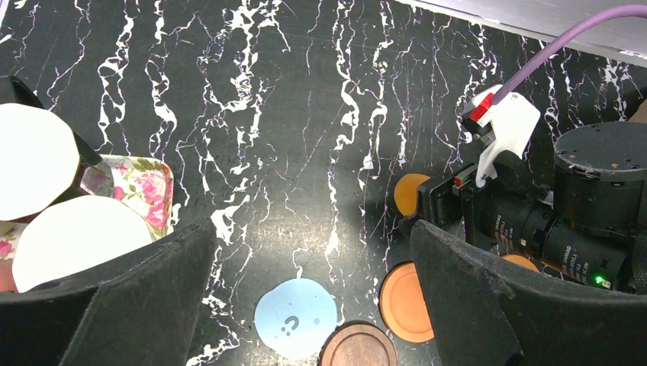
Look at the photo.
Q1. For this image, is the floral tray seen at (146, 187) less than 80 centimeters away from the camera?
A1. yes

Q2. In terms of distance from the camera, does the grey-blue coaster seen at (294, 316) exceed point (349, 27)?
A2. no

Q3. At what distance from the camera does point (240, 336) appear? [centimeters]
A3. Close to 34.2 centimeters.

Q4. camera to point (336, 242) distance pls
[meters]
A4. The depth is 0.386 meters.

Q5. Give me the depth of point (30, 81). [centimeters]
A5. It's roughly 34.4 centimeters from the lens.

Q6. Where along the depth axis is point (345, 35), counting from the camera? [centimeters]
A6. Point (345, 35) sits about 44.6 centimeters away.

